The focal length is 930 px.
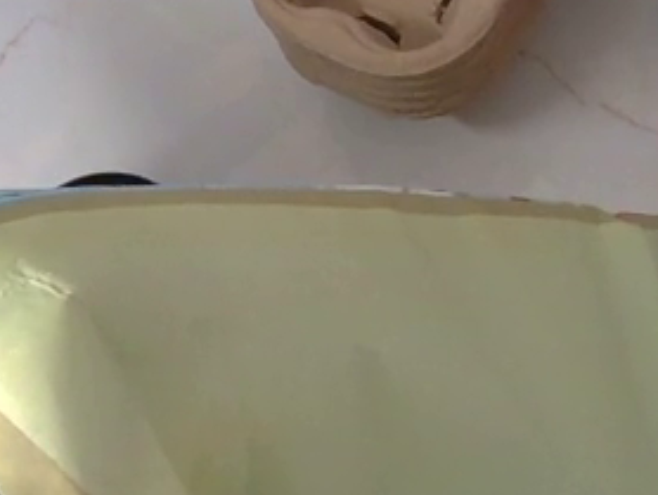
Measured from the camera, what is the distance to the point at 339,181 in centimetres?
44.1

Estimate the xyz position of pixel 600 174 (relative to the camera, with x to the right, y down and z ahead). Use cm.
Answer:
(11.4, -3.1, 41.1)

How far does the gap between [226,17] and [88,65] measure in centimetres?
8.1

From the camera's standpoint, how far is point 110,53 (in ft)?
1.642

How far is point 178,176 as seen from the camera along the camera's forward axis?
46.4 cm

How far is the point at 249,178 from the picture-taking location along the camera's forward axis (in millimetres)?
454

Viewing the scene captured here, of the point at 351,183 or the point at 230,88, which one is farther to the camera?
the point at 230,88

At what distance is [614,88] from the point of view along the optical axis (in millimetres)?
422

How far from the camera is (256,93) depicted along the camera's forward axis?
1.533ft

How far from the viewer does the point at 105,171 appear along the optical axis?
47.5 centimetres

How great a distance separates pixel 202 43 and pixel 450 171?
0.498ft

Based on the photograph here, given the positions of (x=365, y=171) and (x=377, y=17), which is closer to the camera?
(x=377, y=17)

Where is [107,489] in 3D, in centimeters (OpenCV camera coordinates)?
(-1.7, 1.8, 6.9)

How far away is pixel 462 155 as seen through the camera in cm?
43.0

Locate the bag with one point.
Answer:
(410, 408)

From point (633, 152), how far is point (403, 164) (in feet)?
0.318

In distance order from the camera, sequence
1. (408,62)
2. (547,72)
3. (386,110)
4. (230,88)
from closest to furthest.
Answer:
1. (408,62)
2. (386,110)
3. (547,72)
4. (230,88)

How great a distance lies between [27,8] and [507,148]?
0.289 meters
